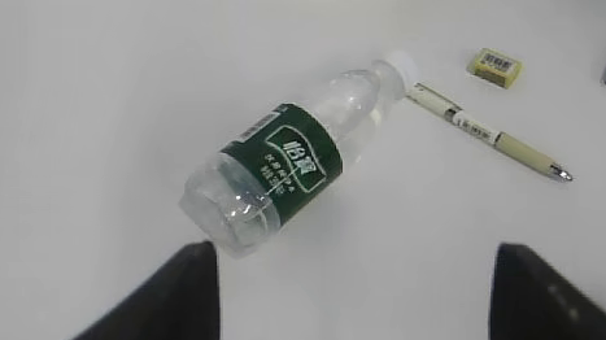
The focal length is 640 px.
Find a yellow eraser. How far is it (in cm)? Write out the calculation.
Pixel: (493, 66)
Edges: (475, 58), (516, 77)
Span in pixels = √((516 − 475)² + (77 − 58)²) = 45 px
True span ≈ 3.3 cm
Depth = focal length × true span ÷ span in pixels = 640 × 3.3 ÷ 45 = 46.9 cm
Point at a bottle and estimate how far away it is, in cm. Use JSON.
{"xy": [271, 170], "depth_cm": 36.2}
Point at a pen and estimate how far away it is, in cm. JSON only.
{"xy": [436, 103], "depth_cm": 46.0}
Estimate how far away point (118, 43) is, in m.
0.508
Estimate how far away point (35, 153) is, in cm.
43.7
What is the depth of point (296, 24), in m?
0.525
